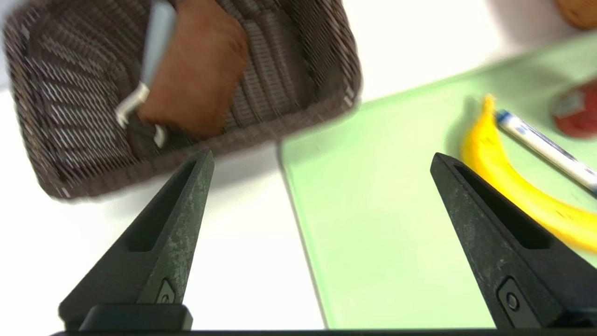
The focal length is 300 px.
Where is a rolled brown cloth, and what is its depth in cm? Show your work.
Position in the image: (196, 69)
Endpoints: (164, 55), (239, 81)
Size in the image = sqrt((239 - 164)^2 + (81 - 55)^2) = 79 px
Physical size ≈ 7.5 cm
Distance = focal length * physical size / size in the image = 300 * 7.5 / 79 = 28.5 cm
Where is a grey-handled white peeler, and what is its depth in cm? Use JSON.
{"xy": [149, 69], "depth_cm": 31.1}
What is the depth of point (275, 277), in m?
0.327
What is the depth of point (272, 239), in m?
0.332
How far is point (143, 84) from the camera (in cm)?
31.9
